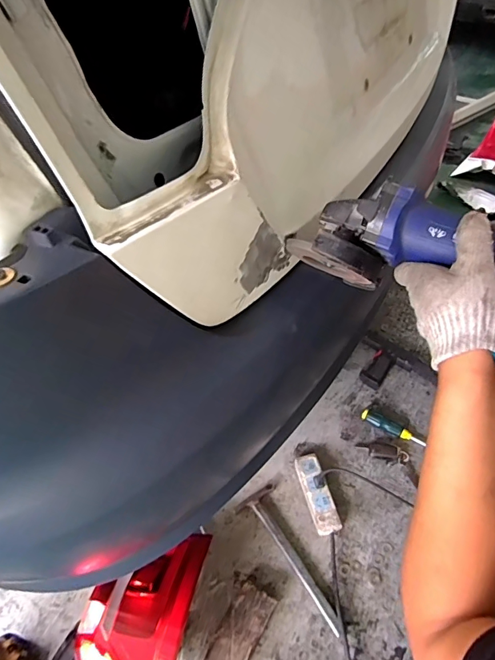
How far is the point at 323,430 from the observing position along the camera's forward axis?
102.9 centimetres

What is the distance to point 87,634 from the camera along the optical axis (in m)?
0.782

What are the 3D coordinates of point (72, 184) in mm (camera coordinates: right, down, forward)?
(-99, -84, 263)

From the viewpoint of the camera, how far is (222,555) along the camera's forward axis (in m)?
0.870

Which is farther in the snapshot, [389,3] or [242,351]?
[389,3]

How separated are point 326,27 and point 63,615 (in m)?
1.022

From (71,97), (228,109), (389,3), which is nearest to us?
(71,97)

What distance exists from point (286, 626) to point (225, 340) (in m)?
0.663

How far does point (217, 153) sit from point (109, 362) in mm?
180

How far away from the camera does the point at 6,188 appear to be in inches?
11.66

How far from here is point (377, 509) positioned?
0.897 meters

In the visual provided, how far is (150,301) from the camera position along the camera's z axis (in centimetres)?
33.1

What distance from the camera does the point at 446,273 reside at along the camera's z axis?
356 mm

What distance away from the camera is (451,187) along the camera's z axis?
95.80 inches

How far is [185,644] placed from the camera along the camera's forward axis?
0.761m

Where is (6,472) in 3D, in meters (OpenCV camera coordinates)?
(-0.168, 0.102, 0.322)

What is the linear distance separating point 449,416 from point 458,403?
0.043 feet

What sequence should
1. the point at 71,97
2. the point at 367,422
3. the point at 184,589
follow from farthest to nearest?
1. the point at 367,422
2. the point at 184,589
3. the point at 71,97

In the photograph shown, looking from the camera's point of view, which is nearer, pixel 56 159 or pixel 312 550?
pixel 56 159

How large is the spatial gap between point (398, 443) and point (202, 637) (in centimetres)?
56.5

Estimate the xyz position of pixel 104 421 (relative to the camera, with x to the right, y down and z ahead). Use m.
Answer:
(-0.105, 0.070, 0.336)

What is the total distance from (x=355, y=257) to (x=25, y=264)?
259 millimetres

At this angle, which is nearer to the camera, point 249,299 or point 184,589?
point 249,299
